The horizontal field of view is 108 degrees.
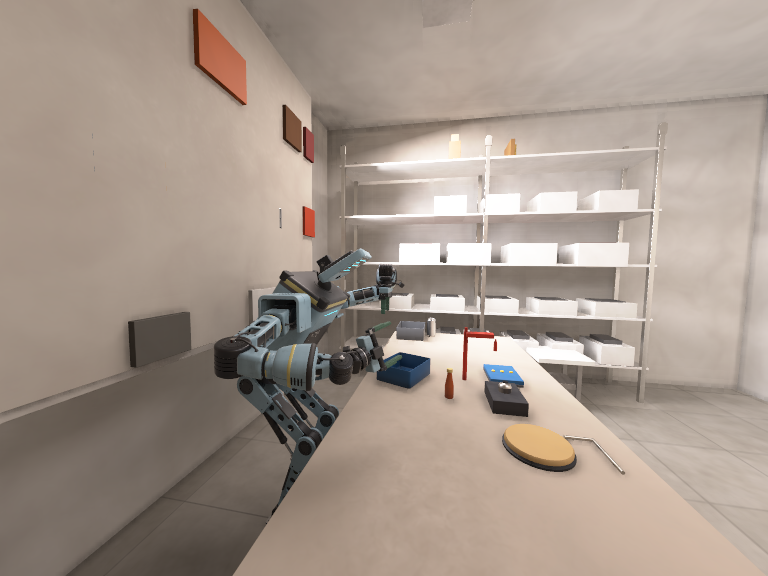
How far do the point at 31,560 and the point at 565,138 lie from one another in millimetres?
4725

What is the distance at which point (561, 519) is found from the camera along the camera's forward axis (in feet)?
1.914

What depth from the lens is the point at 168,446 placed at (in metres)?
1.534

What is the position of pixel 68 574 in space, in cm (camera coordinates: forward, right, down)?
(111.6, -126.6, 114.9)

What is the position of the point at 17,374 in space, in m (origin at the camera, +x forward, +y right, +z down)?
(0.698, -0.920, 0.217)

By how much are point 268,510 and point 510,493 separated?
1345mm

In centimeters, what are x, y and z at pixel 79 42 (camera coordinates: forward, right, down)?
(80.1, -87.7, -70.7)

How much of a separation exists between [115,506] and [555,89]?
4.381 m

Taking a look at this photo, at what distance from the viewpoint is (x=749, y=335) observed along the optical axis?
2853 millimetres

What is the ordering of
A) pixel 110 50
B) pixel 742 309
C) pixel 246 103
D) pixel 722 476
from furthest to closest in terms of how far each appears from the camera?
pixel 742 309
pixel 722 476
pixel 246 103
pixel 110 50

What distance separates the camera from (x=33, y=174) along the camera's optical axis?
71.7 cm

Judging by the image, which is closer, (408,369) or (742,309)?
(408,369)

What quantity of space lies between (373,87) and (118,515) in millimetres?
3524

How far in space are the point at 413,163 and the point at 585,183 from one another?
195.0 centimetres

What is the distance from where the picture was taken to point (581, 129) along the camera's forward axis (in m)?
3.061

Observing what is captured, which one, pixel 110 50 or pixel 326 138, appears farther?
pixel 326 138

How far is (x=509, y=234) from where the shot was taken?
128.72 inches

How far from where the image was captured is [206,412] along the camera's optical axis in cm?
178.6

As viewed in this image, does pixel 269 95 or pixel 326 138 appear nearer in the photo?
pixel 269 95

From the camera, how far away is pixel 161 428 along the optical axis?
1.492 meters

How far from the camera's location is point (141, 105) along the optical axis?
972 mm

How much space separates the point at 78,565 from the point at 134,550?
0.186m

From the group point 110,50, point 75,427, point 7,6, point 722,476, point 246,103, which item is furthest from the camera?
point 722,476
